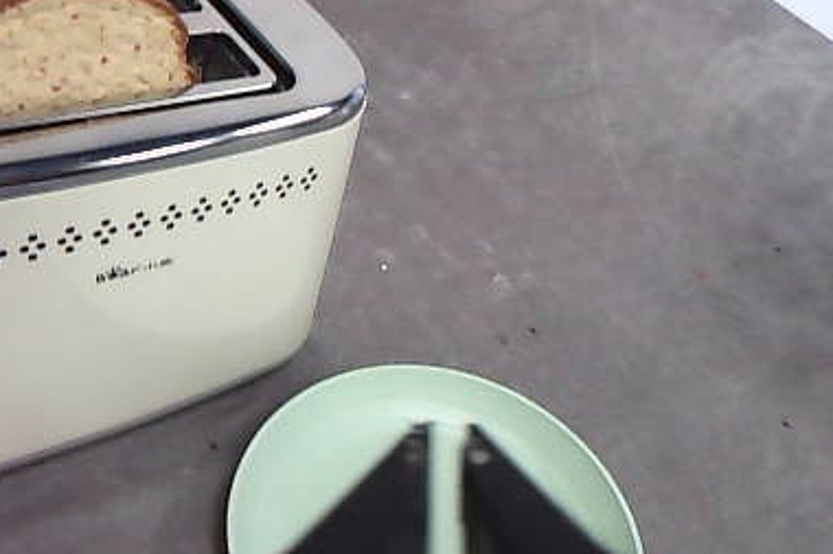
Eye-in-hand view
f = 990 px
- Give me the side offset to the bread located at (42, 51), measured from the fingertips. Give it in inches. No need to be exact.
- left: 6 in
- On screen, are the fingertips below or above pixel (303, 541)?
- above
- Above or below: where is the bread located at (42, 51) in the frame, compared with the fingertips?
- above
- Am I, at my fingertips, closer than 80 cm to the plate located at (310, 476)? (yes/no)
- yes
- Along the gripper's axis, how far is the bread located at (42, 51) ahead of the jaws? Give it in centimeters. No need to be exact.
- 25 cm
